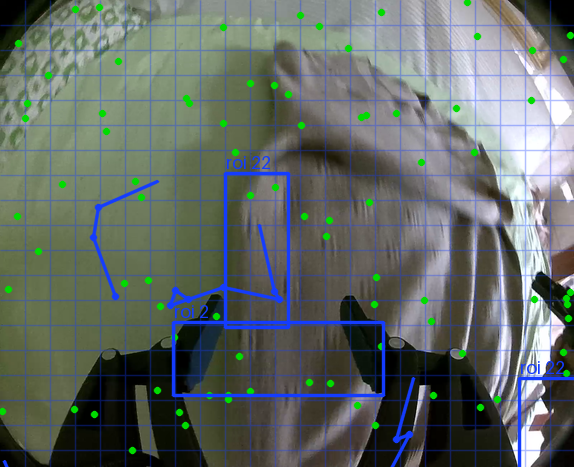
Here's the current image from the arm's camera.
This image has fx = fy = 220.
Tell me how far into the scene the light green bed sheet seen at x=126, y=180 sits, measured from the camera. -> Approx. 18.8cm
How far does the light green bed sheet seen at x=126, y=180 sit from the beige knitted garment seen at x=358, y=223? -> Approx. 25.5cm
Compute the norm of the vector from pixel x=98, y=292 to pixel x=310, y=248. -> Approx. 20.8cm
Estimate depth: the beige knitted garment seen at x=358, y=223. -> Approx. 22.4cm
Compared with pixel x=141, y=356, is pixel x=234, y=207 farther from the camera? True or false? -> True
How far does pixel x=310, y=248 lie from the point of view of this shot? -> Approx. 20.1cm
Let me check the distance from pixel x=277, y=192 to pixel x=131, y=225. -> Approx. 15.0cm
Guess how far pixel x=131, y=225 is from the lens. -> Approx. 17.8cm
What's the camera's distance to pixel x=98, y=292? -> Approx. 15.0cm
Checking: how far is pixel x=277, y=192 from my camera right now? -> Approx. 21.3cm
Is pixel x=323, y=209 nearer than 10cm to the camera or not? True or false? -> False
